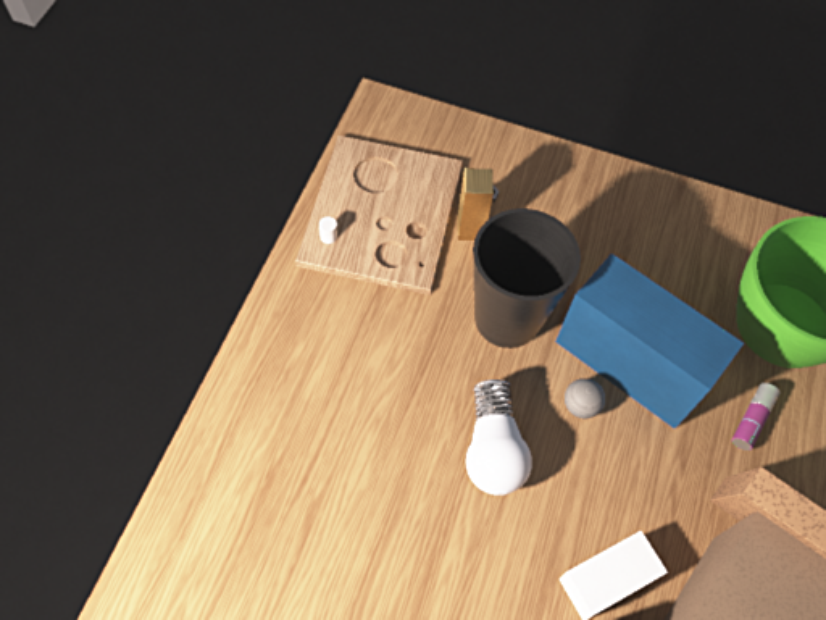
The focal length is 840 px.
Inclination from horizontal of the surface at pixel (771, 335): 81°
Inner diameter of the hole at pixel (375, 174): 3.6 cm
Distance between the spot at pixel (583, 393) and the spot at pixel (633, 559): 11.2 cm
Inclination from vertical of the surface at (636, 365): 0°
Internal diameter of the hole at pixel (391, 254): 2.5 cm
